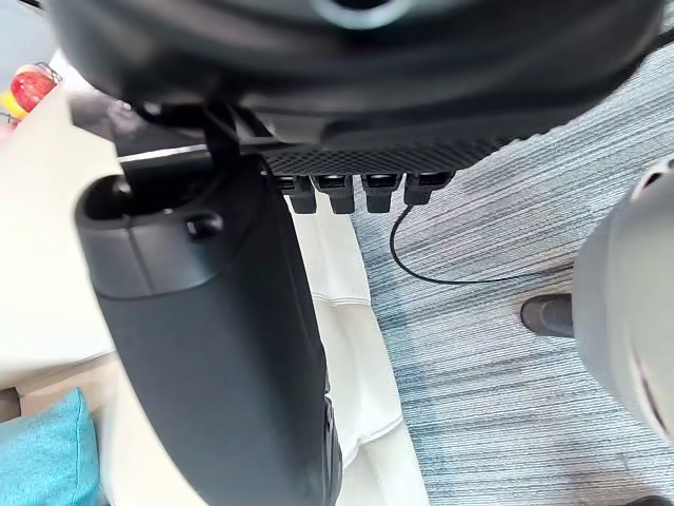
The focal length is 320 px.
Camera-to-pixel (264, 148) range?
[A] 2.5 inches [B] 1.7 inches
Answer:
[A] 2.5 inches
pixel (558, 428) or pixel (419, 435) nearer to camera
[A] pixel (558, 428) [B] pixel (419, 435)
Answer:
[A] pixel (558, 428)
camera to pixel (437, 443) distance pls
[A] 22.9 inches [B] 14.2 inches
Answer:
[A] 22.9 inches
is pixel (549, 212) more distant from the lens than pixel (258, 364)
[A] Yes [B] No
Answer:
[A] Yes
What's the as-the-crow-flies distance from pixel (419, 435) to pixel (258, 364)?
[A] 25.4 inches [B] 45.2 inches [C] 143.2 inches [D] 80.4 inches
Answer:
[A] 25.4 inches
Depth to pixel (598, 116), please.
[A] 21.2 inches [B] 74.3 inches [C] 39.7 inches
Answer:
[A] 21.2 inches
